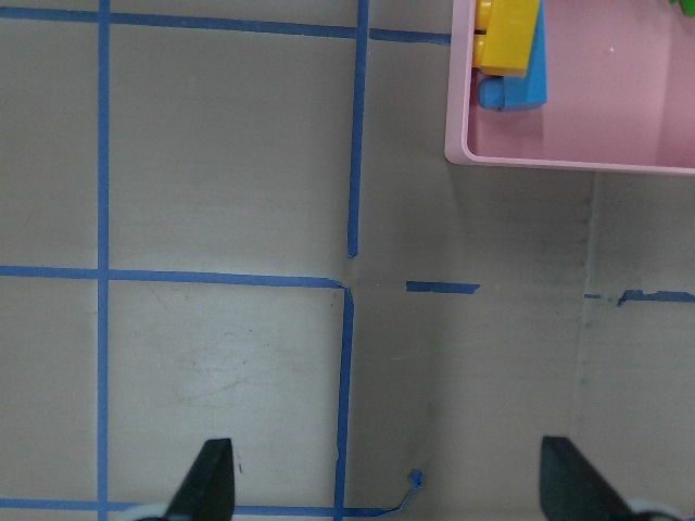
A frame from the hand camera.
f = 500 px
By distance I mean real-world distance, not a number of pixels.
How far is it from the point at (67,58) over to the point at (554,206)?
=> ~488 mm
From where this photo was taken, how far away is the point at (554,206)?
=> ~500 mm
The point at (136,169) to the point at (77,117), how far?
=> ~72 mm
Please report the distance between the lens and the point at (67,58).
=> ~471 mm
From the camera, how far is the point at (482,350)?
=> ~511 mm
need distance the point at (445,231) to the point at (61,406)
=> ~421 mm
